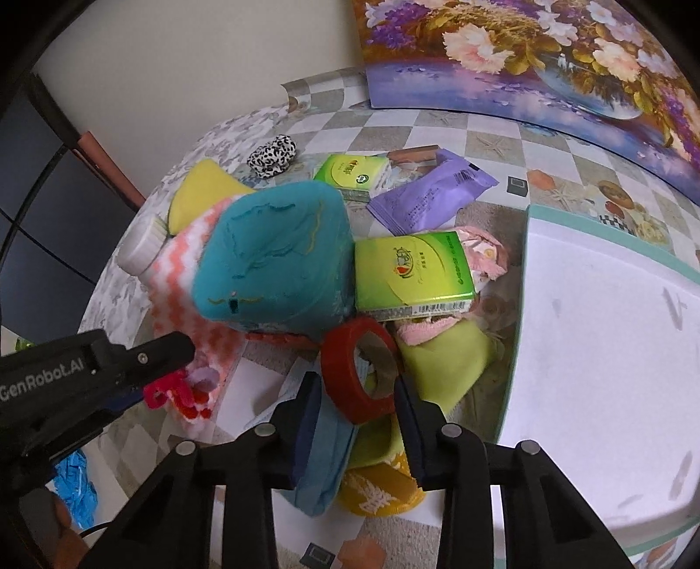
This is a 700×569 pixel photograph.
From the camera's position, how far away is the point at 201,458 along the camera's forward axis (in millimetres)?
63

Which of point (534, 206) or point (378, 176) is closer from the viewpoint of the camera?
point (534, 206)

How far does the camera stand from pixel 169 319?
13.9 centimetres

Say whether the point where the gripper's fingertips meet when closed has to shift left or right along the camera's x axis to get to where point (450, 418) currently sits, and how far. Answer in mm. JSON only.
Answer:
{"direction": "right", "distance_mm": 57}

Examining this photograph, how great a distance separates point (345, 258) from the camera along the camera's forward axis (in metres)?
0.139

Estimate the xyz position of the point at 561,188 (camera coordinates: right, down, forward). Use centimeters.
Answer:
(20.2, -11.6, 18.4)

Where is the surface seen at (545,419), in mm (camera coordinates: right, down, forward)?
(117, 68, 124)

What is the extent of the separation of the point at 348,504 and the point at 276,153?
12.58 inches

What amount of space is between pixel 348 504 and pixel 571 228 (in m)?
0.243

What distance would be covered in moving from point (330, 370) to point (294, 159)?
0.292 metres

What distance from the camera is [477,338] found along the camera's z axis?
15.1 centimetres

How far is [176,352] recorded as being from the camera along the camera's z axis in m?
0.114

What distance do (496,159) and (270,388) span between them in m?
0.297

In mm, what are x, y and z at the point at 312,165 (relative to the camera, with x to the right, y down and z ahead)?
(-50, -169, 284)

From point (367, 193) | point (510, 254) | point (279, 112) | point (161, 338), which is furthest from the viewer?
point (279, 112)

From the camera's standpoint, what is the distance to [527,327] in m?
0.150

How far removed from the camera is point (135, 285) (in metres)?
0.303

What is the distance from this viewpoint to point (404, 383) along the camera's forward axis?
0.104 meters

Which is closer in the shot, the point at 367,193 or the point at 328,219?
the point at 328,219

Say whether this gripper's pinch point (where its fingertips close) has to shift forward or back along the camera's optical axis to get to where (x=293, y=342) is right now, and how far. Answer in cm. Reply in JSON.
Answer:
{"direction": "forward", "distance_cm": 2.5}

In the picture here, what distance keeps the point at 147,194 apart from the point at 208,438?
149.2cm

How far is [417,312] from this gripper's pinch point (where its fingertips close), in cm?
4.9

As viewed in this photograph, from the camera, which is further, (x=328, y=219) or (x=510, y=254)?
(x=510, y=254)

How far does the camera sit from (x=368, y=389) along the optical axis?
14.5 centimetres

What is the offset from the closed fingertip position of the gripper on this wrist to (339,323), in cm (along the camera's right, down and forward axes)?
(-0.9, -2.9, 0.9)

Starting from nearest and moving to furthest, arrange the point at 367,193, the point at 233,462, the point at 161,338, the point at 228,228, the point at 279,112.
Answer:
the point at 233,462
the point at 161,338
the point at 228,228
the point at 367,193
the point at 279,112

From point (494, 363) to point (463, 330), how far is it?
30 mm
